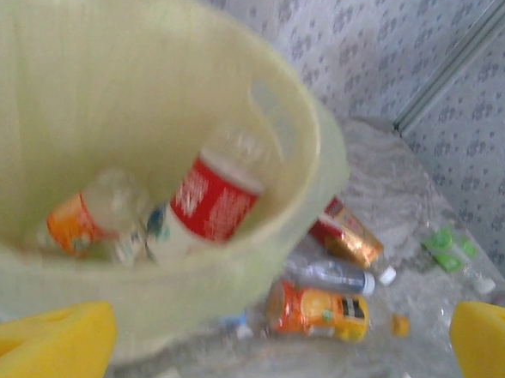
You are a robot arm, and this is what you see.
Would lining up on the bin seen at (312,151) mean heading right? yes
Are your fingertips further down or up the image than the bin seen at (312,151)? down
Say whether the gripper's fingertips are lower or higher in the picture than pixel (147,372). higher
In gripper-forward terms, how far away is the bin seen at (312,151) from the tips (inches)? 6.0
